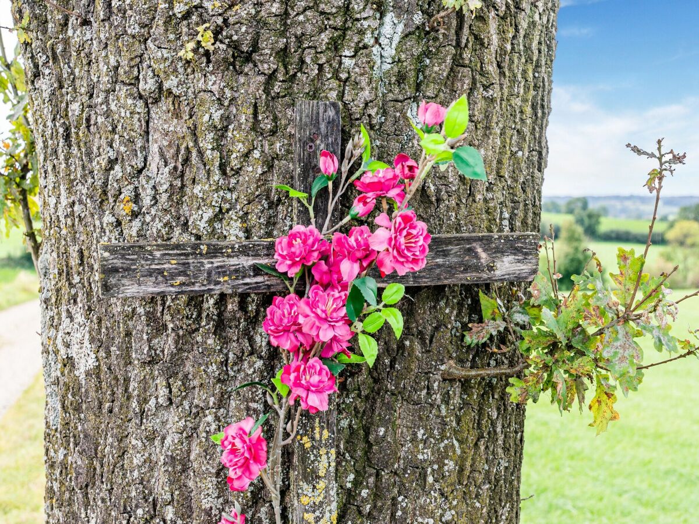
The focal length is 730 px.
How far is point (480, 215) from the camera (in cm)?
99.9
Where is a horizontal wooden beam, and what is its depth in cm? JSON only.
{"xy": [249, 278], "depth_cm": 87.8}
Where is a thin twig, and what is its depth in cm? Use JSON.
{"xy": [481, 371], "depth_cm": 98.7}
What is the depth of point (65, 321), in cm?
103.9
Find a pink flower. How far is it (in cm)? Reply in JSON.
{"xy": [243, 453], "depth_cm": 85.6}
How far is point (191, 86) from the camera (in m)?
0.926
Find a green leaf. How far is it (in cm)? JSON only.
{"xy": [602, 408], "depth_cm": 98.2}
